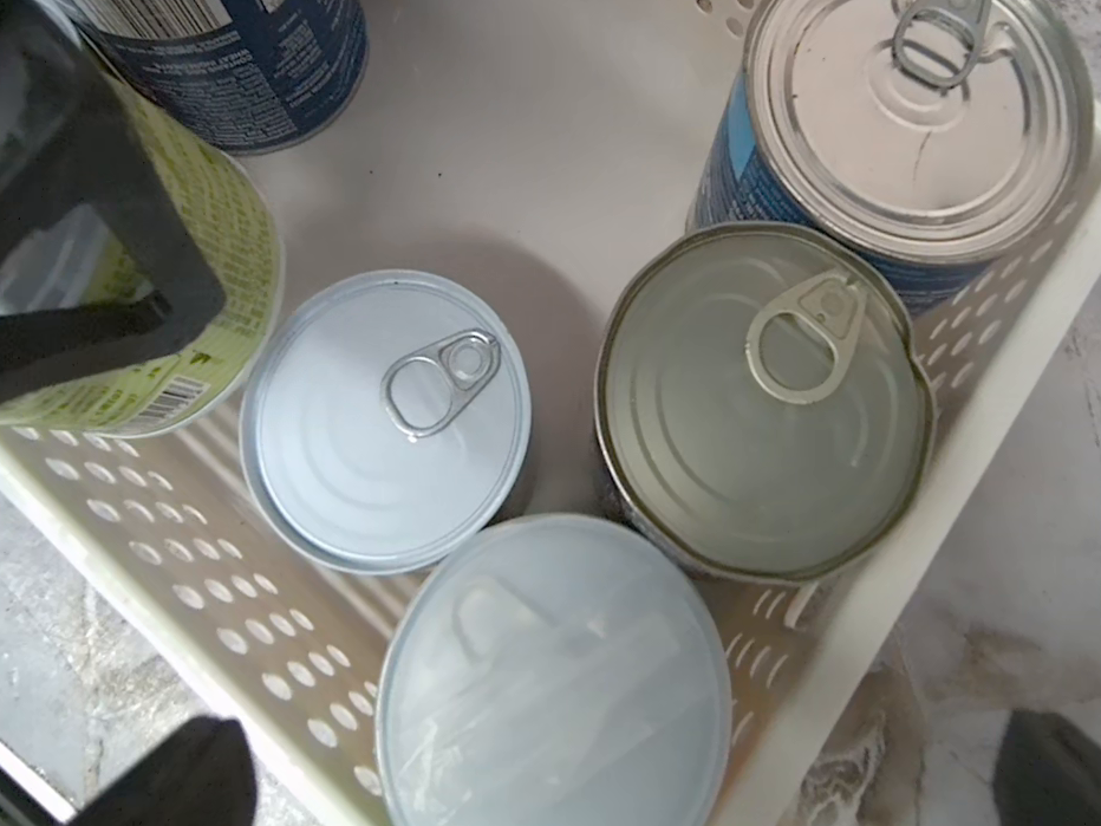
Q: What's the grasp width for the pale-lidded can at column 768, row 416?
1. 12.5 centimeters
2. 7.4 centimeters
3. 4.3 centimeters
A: 2
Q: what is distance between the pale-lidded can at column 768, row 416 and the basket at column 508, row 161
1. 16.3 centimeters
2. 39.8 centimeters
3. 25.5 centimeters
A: 1
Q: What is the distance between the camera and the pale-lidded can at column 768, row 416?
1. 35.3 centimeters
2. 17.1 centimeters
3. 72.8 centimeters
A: 2
